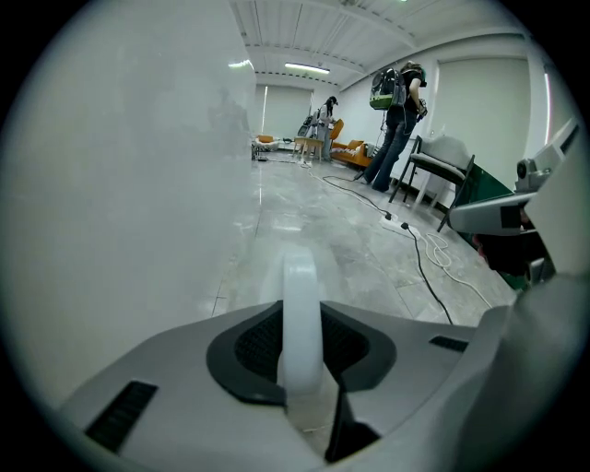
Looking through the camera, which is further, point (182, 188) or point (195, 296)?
point (195, 296)

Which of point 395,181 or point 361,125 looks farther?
point 361,125

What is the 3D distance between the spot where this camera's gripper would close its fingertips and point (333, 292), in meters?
0.232

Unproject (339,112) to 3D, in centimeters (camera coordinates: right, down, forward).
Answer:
(158.6, -435.4, 384.0)

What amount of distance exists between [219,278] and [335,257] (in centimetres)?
32.0

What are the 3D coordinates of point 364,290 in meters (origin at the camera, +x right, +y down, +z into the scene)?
(0.179, 0.143, 0.321)

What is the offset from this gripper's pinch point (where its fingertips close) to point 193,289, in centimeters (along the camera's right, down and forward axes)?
(-16.5, 3.1, 6.9)

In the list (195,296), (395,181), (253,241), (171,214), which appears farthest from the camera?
(395,181)

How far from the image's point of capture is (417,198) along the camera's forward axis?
135.7cm

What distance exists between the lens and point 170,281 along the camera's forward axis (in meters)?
0.128

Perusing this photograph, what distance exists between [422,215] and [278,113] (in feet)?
18.373

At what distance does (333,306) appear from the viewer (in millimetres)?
90

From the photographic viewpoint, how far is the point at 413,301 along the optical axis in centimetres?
29.4

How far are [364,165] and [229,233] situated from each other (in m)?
2.680

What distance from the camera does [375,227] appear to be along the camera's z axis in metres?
0.619

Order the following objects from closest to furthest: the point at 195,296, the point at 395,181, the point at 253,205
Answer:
the point at 195,296 → the point at 253,205 → the point at 395,181

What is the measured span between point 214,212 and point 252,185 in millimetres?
698

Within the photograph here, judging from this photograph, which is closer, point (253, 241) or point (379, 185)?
point (253, 241)

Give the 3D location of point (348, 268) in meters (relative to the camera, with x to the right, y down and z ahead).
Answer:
(0.155, 0.097, 0.379)

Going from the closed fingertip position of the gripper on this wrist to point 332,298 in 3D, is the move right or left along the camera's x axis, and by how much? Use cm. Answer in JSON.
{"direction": "right", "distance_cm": 7.8}

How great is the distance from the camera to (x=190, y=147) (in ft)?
0.476

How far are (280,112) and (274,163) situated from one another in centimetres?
422.9

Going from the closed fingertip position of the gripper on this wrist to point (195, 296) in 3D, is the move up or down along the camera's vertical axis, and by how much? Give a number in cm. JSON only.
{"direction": "down", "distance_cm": 4.5}

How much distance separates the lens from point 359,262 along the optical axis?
405 mm

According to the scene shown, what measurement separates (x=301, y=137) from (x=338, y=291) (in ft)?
9.625

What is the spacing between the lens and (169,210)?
0.127 meters

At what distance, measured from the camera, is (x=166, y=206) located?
0.397 ft
